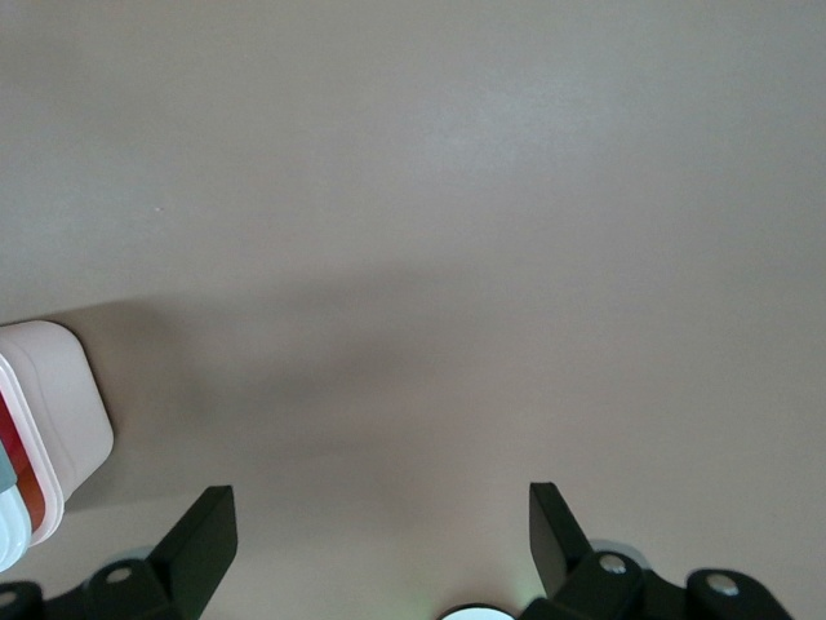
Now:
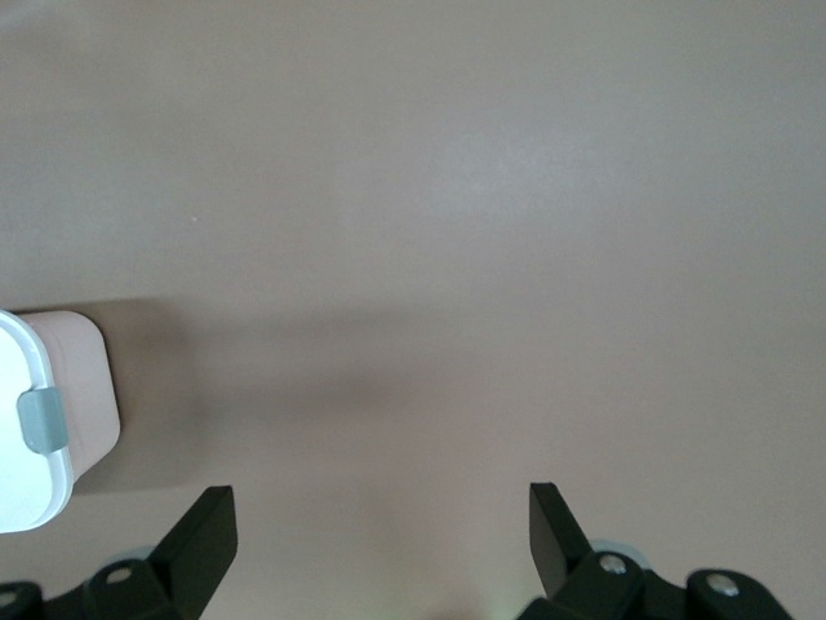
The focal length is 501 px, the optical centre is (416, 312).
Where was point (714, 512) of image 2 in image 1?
[741, 463]
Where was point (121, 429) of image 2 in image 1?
[115, 437]
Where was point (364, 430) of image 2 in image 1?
[365, 414]
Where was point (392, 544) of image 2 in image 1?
[408, 525]
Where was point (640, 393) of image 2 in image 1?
[655, 347]
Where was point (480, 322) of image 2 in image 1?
[476, 288]
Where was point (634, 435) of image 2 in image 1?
[651, 392]
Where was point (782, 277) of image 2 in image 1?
[804, 206]
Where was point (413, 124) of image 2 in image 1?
[380, 78]
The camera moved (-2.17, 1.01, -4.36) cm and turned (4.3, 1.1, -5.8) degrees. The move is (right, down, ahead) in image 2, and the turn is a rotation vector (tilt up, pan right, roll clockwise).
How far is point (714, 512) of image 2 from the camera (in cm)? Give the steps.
Match in image 1: (741, 463)
Lens distortion: small
Without the rotation = (741, 463) rotated by (-4.3, -1.1, 5.8) degrees = (717, 535)
Disparity in y = 535 − 512 = 23 px
Pixels from centre = 535 − 312 = 223 px
Depth = (focal length × move down − pixels from centre × move ahead) ÷ disparity = (501 × 1.01 − 223 × (-4.36)) ÷ 23 = (506.01 − (-972.28)) ÷ 23 = 1478.29 ÷ 23 = 64.3 cm
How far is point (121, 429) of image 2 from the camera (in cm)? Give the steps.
Match in image 1: (115, 437)
Lens distortion: small
Without the rotation = (115, 437) rotated by (-4.3, -1.1, 5.8) degrees = (82, 447)
Disparity in x = 82 − 121 = -39 px
Pixels from centre = 82 − 416 = -334 px
Depth = (focal length × move right − pixels from centre × move ahead) ÷ disparity = (501 × (-2.17) − (-334) × (-4.36)) ÷ (-39) = (-1087.17 − 1456.24) ÷ (-39) = -2543.41 ÷ (-39) = 65.2 cm
